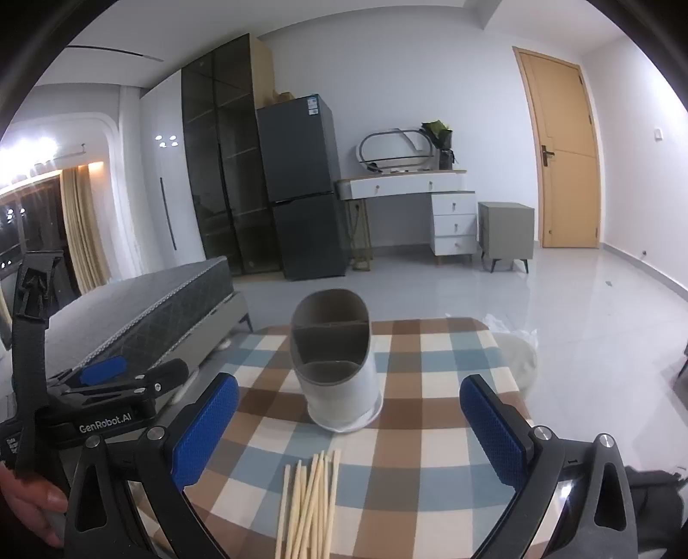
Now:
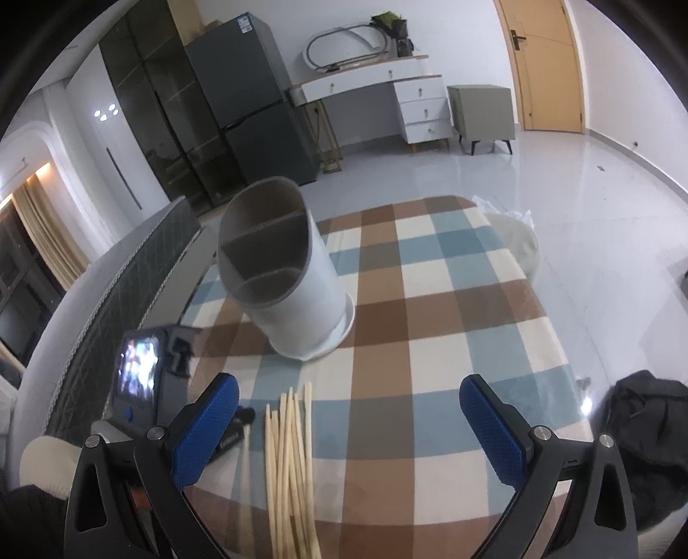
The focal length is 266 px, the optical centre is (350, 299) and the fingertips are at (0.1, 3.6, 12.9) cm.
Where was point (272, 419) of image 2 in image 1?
[302, 472]
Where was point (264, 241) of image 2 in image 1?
[329, 336]
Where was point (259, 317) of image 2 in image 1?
[312, 392]
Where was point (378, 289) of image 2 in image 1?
[401, 388]
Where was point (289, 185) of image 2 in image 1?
[357, 297]
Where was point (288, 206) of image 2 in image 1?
[354, 315]
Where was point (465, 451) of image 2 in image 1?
[459, 510]
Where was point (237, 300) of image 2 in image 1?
[299, 375]
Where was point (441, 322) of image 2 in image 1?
[449, 418]
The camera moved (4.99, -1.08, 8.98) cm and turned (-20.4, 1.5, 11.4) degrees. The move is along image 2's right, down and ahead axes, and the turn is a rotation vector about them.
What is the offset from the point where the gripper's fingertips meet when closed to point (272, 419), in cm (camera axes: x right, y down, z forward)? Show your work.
Match in image 1: (302, 472)
Lens distortion: too large to triangulate
Depth by eye ≈ 26.1 cm
Right of the camera ≈ -8.6 cm
Down from the camera ≈ 13.2 cm
Offset = (right, down, depth) - fingertips = (-8.6, 13.2, 26.1) - (0.1, 3.6, 12.9) = (-8.7, 9.6, 13.2) cm
Between the fingers? no
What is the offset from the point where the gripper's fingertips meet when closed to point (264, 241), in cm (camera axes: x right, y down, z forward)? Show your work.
Match in image 1: (329, 336)
Lens distortion: too large to triangulate
Depth by eye ≈ 25.9 cm
Right of the camera ≈ -8.9 cm
Down from the camera ≈ -5.9 cm
Offset = (right, down, depth) - fingertips = (-8.9, -5.9, 25.9) - (0.1, 3.6, 12.9) = (-9.0, -9.5, 13.0) cm
Between the fingers? no
